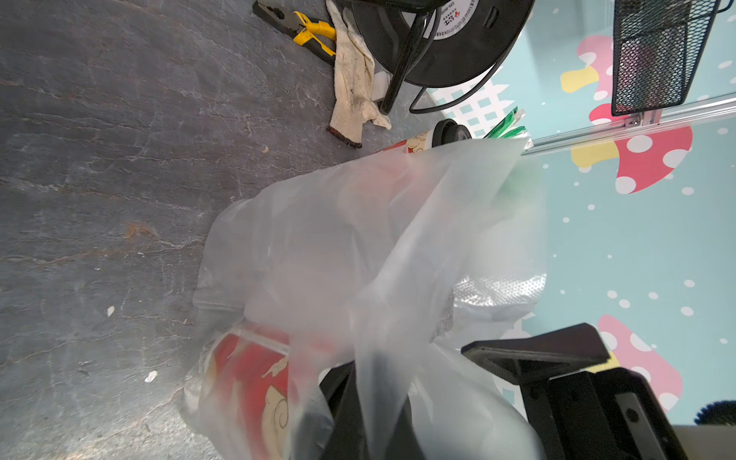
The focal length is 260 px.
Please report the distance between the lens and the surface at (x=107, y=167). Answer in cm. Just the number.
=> 19.7
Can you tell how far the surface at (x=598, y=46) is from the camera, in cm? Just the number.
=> 52.2
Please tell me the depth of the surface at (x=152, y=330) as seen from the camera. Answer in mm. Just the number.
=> 211
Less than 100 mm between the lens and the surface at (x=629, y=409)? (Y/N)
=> N
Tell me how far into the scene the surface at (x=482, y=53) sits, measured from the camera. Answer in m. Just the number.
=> 0.351
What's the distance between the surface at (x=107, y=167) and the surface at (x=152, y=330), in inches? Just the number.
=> 4.9
